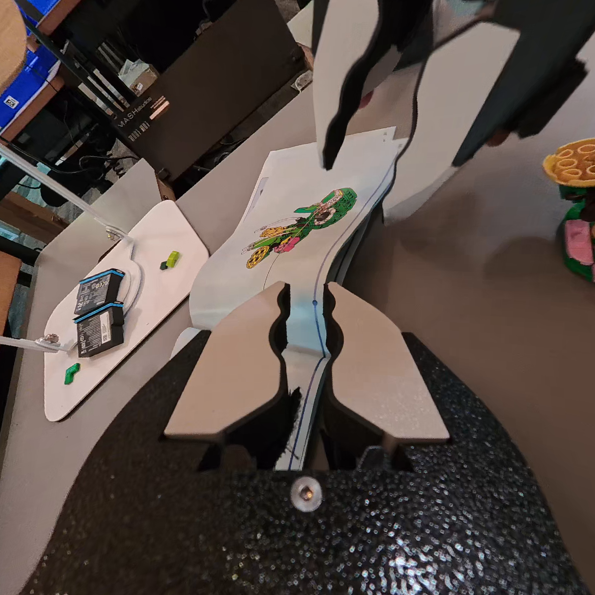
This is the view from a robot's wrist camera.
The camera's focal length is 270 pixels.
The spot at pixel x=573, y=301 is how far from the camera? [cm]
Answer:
12.2cm
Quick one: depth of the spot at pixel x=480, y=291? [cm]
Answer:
14.1cm
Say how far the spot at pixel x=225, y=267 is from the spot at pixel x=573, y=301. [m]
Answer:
0.206m
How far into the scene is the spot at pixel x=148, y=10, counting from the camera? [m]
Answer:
1.242m
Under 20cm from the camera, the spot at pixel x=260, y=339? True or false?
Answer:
True
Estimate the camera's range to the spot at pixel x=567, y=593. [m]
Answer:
0.039m
